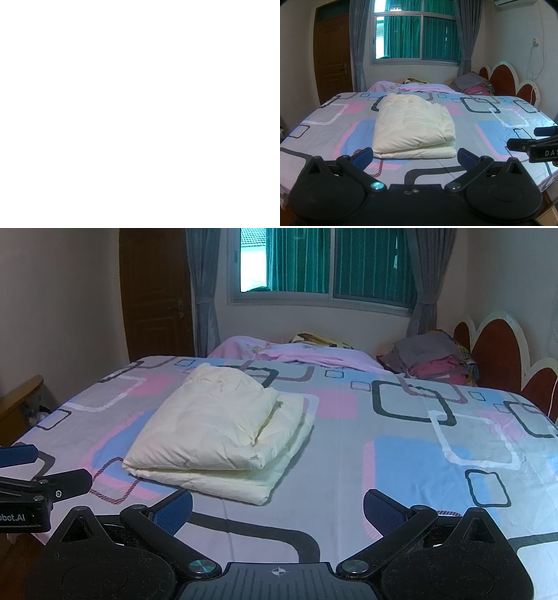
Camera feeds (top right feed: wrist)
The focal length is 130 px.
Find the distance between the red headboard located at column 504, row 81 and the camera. 1.486 meters
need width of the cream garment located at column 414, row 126 0.288 meters
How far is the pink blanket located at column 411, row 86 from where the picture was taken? 1.109 meters
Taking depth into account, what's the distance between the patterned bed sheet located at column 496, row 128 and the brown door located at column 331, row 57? 2.455 meters
